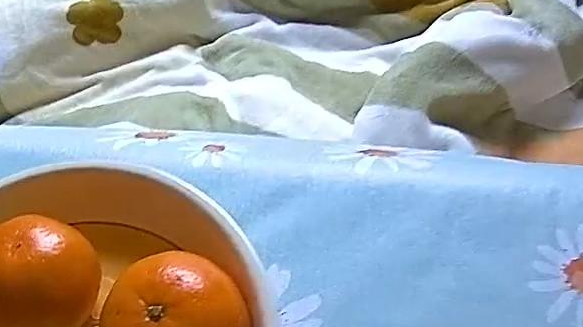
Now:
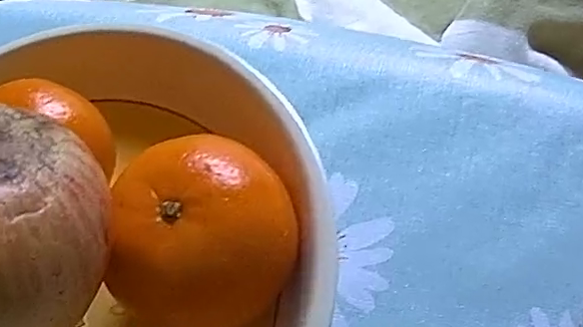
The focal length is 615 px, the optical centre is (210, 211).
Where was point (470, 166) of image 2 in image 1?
[376, 246]
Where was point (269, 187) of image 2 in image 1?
[223, 286]
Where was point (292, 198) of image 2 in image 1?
[241, 292]
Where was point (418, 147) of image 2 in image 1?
[334, 236]
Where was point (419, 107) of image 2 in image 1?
[332, 203]
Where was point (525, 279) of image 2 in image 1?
out of view
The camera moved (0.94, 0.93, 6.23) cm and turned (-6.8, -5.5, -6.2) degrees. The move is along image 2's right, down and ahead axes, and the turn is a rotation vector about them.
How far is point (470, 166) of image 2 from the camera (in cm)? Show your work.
Same point in image 1: (376, 246)
Lens distortion: too large to triangulate
Depth ≈ 20.3 cm
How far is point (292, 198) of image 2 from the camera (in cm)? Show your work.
Same point in image 1: (241, 292)
Lens distortion: small
With the camera's turn undone = (241, 292) rotated by (6.8, 5.5, 6.2) degrees = (295, 225)
Parallax in y = 225 − 198 = 27 px
Pixels from centre = 225 − 211 = 14 px
Depth = (focal length × move down − pixels from centre × move ahead) ÷ parallax = (615 × 0.93 − 14 × 6.23) ÷ 27 = (571.95 − 87.22) ÷ 27 = 484.73 ÷ 27 = 18.0 cm
